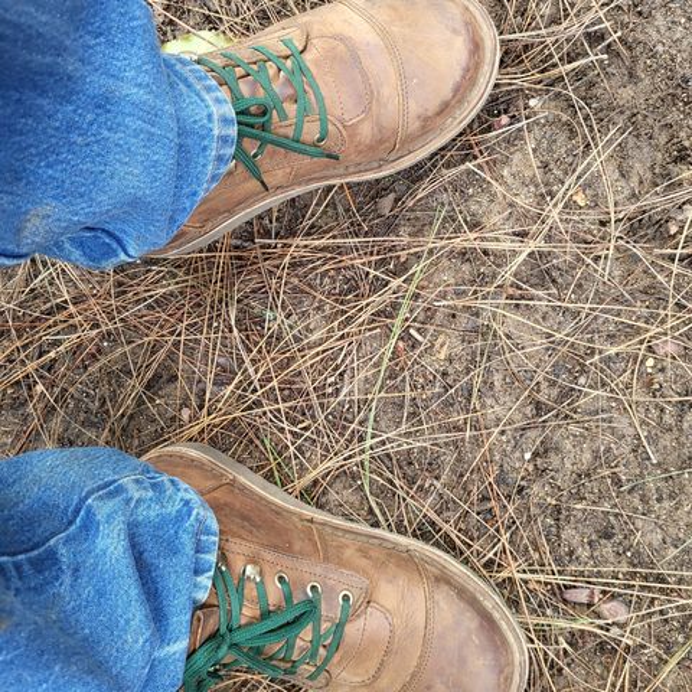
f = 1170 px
Depth check: is the spot at pixel <518, 247> in front of the spot at pixel <20, 133> from the camera's point of view? no
Report the depth value at the green shoelace @ <271, 105>. 76.7 cm
I need the actual distance from the spot at pixel <515, 335> to the green shoelace @ <271, 105>, not the on-screen one. 22.6 cm
For this image, determine the depth of the spot at pixel <258, 408>. 82.5 cm
What depth would a depth sensor at the camera report for the spot at pixel <515, 335>? 79.9 cm
